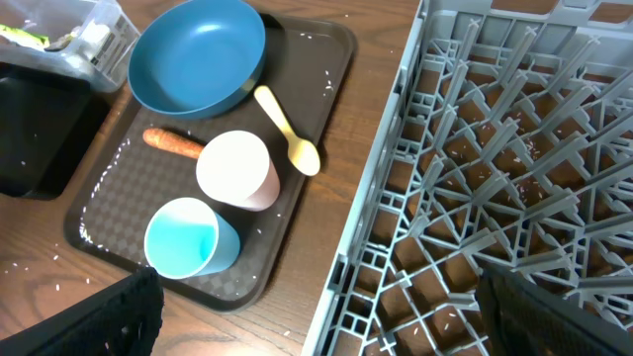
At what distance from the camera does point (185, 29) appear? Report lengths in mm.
roughly 487 millimeters

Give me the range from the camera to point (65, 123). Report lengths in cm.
roughly 49.5 centimeters

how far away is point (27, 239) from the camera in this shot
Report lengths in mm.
roughly 435 millimeters

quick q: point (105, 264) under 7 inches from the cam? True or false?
false

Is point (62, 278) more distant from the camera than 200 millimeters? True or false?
true

